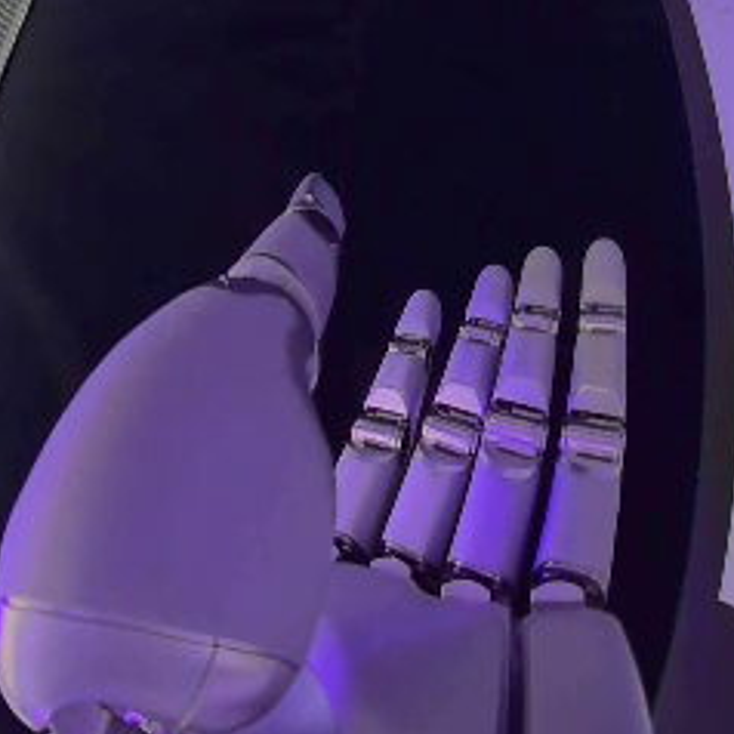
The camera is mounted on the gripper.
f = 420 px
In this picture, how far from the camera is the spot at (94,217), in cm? It's about 63.8 cm away.
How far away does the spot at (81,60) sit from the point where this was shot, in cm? 76.3 cm or so.
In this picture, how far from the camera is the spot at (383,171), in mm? Somewhere near 505 mm.
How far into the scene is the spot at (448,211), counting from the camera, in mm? I'd say 477 mm.
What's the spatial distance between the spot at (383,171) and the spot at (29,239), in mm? I'd say 773 mm.
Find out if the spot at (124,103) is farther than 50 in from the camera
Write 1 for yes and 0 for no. 0
